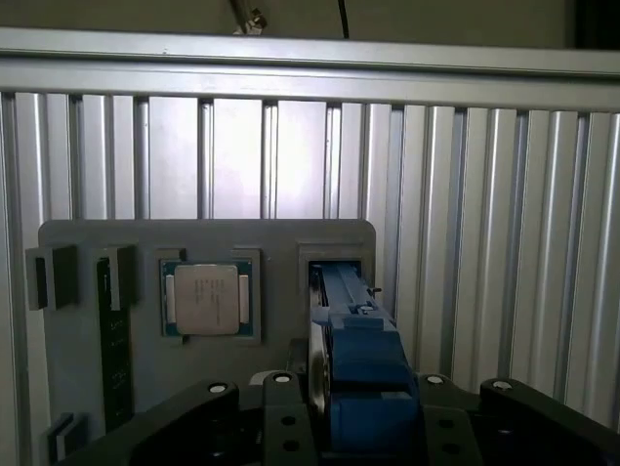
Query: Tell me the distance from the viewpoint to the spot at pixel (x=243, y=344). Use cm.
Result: 23.3 centimetres
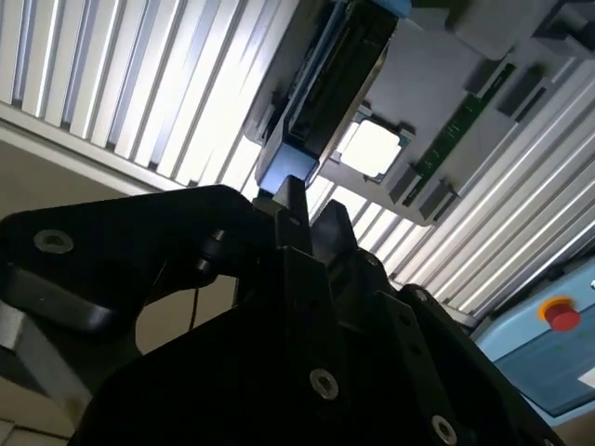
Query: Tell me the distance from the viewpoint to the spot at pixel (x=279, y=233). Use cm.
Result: 10.8 centimetres
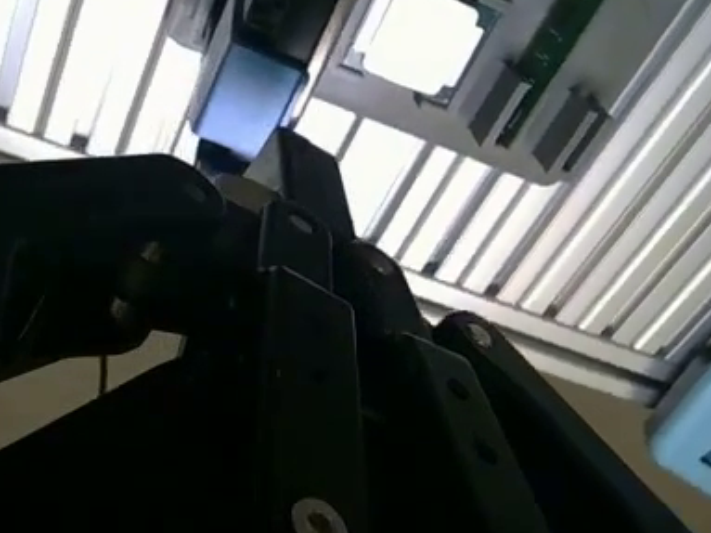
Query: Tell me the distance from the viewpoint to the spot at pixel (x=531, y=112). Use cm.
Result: 31.5 centimetres
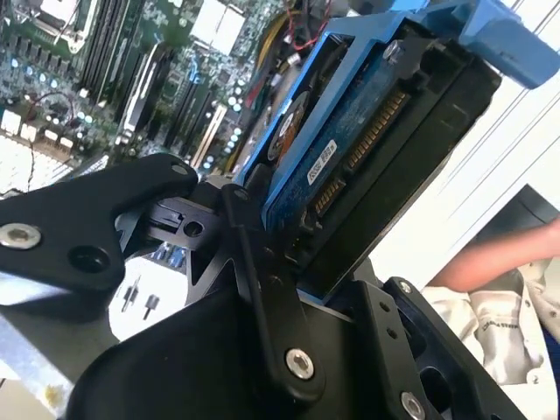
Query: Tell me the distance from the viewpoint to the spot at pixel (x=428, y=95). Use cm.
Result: 8.4 centimetres
